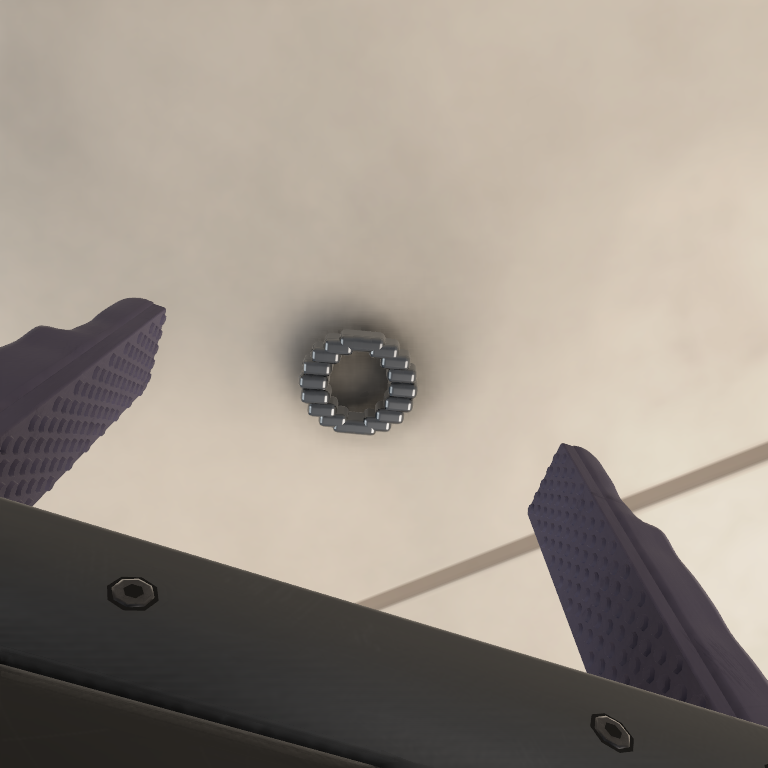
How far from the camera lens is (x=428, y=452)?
0.250m

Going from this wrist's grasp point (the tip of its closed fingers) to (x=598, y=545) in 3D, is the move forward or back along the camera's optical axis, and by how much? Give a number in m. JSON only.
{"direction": "back", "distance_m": 0.038}

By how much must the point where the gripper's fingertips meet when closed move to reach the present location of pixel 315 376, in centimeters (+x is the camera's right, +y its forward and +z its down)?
(-1.5, 4.0, -1.1)

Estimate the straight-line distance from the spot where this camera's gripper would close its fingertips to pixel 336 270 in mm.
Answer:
63

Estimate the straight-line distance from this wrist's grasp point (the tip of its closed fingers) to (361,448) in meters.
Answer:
0.066

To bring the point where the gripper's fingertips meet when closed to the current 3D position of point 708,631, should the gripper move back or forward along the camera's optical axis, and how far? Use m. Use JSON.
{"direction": "back", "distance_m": 0.067}

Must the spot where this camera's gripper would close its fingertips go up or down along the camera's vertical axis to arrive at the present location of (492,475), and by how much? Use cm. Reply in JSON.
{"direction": "down", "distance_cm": 2.6}

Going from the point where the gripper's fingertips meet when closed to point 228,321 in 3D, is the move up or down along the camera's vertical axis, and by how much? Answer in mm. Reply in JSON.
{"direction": "up", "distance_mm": 30}

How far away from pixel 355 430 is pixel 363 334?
0.033 meters

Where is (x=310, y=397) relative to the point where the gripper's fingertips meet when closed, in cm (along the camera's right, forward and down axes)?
(-1.7, 4.1, -0.4)

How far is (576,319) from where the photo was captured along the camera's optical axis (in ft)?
0.763

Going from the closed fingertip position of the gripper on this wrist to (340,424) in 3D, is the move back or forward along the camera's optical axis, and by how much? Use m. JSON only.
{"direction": "forward", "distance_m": 0.045}

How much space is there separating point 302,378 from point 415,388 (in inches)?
1.48

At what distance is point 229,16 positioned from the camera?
20.2cm

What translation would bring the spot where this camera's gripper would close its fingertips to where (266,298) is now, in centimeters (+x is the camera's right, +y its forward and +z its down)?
(-3.2, 4.5, -3.8)

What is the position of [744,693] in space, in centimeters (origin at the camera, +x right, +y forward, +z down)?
(5.5, 10.4, 4.7)

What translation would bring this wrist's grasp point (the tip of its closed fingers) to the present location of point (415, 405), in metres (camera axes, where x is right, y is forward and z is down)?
(0.019, 0.058, -0.001)

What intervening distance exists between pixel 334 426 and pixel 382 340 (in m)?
0.034

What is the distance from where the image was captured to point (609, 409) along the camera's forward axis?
9.59 inches

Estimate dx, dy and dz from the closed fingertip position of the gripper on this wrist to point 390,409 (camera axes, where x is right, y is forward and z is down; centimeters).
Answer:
(1.0, 4.3, 0.0)
